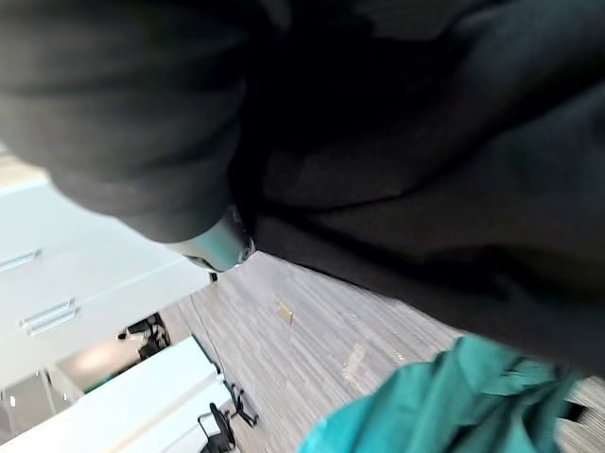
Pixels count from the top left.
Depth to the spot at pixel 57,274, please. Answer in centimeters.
Approximately 99.3 cm.
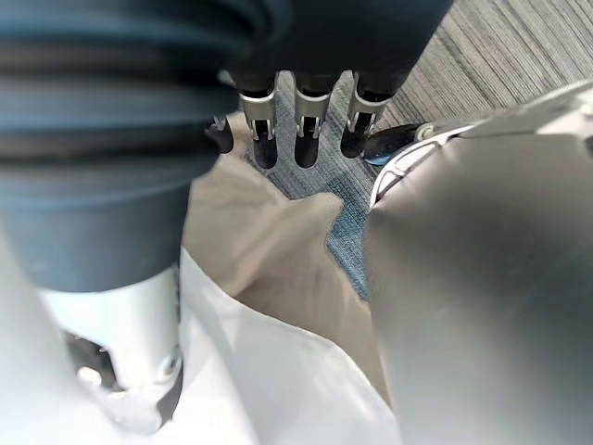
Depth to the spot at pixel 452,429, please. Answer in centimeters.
Approximately 8.5 cm.
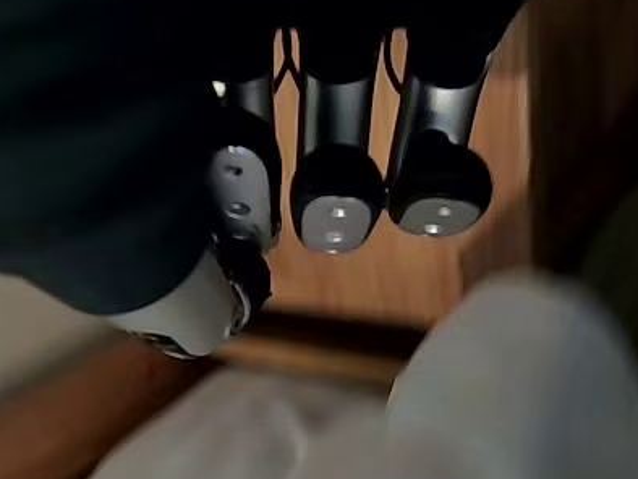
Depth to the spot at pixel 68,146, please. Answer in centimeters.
Approximately 5.5 cm.
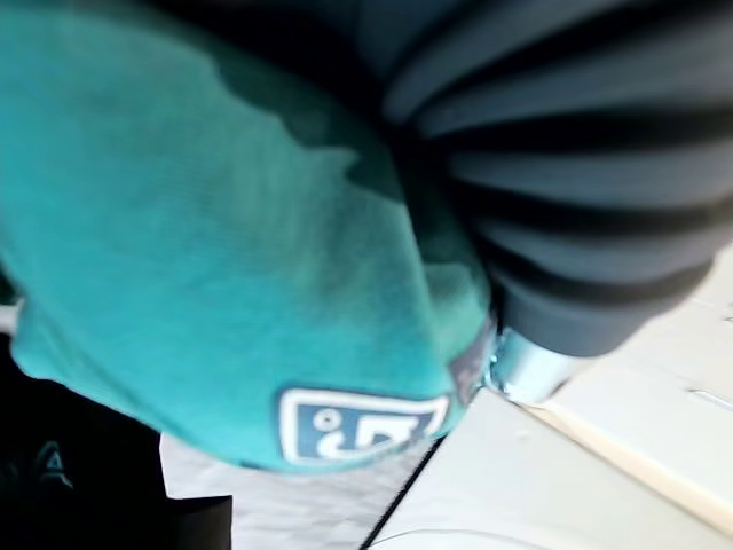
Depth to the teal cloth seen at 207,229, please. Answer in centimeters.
Approximately 5.7 cm.
